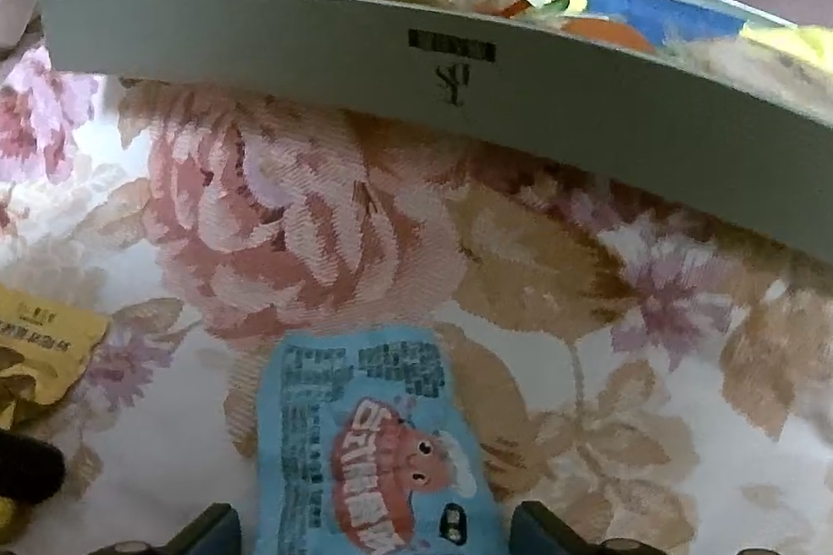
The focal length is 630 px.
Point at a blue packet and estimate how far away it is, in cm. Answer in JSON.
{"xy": [381, 542], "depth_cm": 14.4}
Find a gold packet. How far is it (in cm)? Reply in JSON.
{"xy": [5, 355], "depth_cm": 18.5}
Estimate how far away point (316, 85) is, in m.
0.170
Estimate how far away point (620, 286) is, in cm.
17.4
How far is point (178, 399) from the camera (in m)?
0.185
